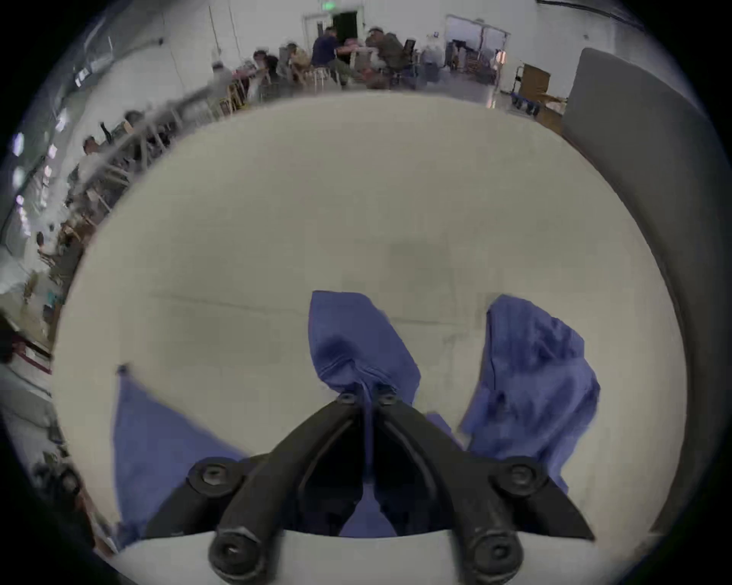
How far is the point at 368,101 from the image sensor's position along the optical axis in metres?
0.466

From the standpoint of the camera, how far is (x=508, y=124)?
424 mm
